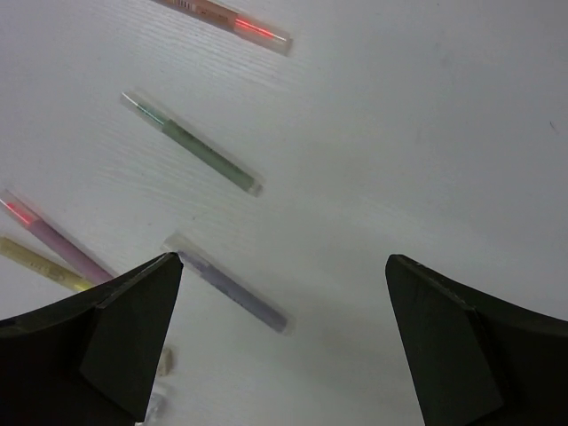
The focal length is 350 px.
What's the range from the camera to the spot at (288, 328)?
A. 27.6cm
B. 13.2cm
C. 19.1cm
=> A
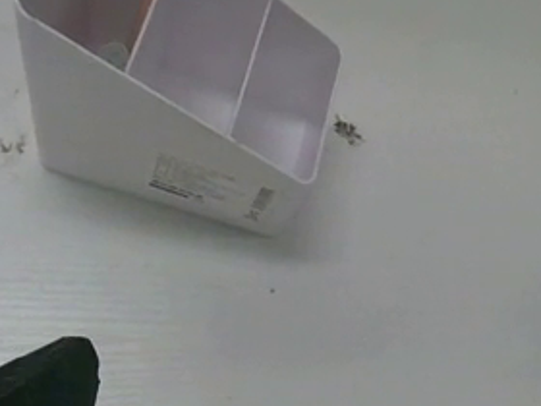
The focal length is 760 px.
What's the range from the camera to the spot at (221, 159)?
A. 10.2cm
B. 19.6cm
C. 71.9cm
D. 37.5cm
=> D
